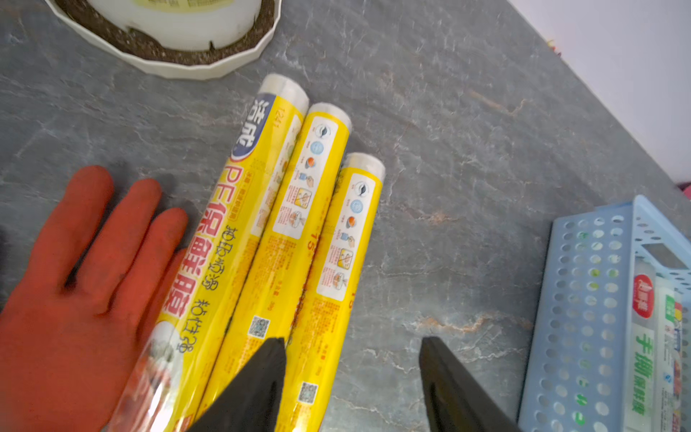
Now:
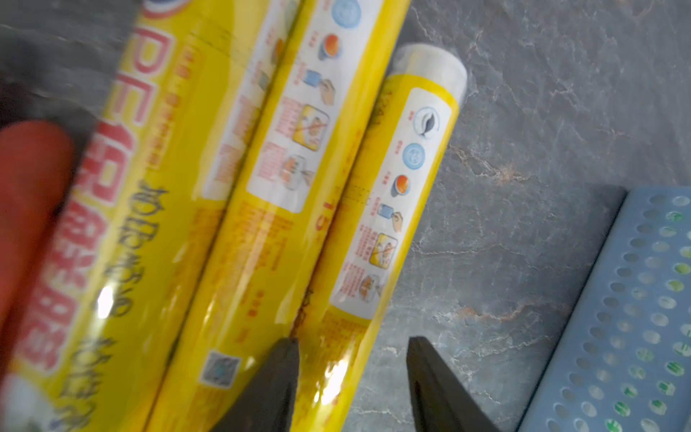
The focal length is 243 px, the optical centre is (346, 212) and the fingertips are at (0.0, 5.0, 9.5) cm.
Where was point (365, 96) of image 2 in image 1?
[329, 181]
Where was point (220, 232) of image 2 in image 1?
[257, 252]
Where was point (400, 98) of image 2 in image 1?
[347, 178]
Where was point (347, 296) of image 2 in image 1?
[326, 286]
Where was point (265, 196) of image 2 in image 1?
[281, 231]
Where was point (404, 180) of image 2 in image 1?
[352, 219]
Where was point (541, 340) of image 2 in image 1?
[510, 352]
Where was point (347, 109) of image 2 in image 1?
[320, 188]
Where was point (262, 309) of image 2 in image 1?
[281, 291]
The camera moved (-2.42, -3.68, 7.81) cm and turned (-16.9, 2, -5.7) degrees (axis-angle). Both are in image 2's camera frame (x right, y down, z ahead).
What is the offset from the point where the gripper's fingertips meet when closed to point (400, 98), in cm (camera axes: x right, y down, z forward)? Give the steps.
In image 1: (347, 178)
Lens distortion: small
Corrected for the turn = (347, 178) rotated by (16.9, -2, 5.7) degrees = (346, 99)
Shift in x = 346 - 400 = -54 px
Pixels from centre = 346 - 346 = 0 px
Depth = (focal length · move right - pixels from centre · move ahead) / shift = (243 · (-2.42) - 0 · 7.81) / (-54) = (-588.06 - 0) / (-54) = -588.06 / (-54) = 10.9 cm
Right of the camera ≈ 2.4 cm
Down from the camera ≈ -4.8 cm
From the fingertips = (right, down, depth) - fingertips = (2.4, -4.8, 10.9) - (0.0, 5.0, 9.5) = (2.4, -9.8, 1.4) cm
Is that point where the fingertips would close? no
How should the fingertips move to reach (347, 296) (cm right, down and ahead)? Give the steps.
In image 1: (326, 286)
Lens distortion: small
Corrected for the turn = (326, 286) rotated by (16.9, -2, 5.7) degrees = (315, 210)
Shift in y = 210 - 296 = -86 px
Pixels from centre = 210 - 212 = -2 px
Depth = (focal length · move down - pixels from centre · move ahead) / shift = (243 · (-3.68) - (-2) · 7.81) / (-86) = (-894.24 - (-15.62)) / (-86) = -878.62 / (-86) = 10.2 cm
Right of the camera ≈ 0.0 cm
Down from the camera ≈ 3.3 cm
From the fingertips = (right, down, depth) - fingertips = (0.0, 3.3, 10.2) - (0.0, 5.0, 9.5) = (0.0, -1.7, 0.7) cm
Is that point where the fingertips would close? maybe
